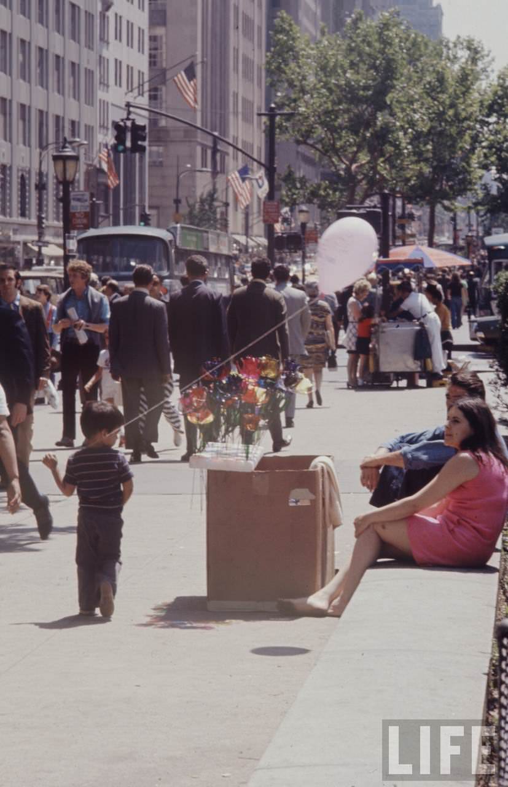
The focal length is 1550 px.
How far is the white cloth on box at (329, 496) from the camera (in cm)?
823.4
